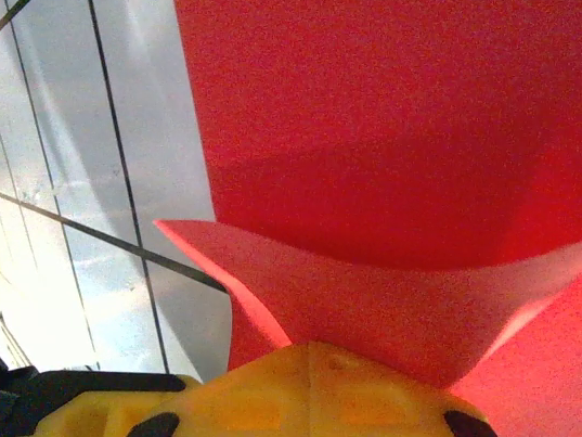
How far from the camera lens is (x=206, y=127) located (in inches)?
3.99

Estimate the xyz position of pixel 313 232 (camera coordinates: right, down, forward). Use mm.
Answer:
(4, 3, 82)

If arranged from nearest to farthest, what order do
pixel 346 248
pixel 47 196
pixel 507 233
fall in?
1. pixel 507 233
2. pixel 346 248
3. pixel 47 196

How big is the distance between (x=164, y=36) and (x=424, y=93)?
75 millimetres

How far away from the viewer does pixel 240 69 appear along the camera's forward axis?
0.088 m

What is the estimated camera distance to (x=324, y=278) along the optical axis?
0.082 metres

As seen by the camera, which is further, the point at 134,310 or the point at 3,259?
the point at 3,259

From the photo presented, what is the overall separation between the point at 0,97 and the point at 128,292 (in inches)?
6.77

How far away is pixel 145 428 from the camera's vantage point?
6.2cm

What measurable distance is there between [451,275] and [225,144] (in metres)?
0.057

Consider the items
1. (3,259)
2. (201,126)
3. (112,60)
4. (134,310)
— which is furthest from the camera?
(3,259)

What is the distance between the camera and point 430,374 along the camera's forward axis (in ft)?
0.237

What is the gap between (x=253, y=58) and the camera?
0.084 meters

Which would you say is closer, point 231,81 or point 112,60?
point 231,81

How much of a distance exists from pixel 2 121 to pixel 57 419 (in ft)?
0.782

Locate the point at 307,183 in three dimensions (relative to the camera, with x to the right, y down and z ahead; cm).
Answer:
(0.3, -0.7, 8.0)

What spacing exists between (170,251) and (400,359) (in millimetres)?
85

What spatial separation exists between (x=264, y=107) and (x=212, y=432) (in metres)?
0.057

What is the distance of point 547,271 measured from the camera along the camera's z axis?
0.175 feet

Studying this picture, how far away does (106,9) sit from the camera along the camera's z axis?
125mm

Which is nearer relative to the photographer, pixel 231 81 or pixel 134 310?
pixel 231 81

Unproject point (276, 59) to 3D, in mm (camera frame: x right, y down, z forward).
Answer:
(-3, -30, 79)

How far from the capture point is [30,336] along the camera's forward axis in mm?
429
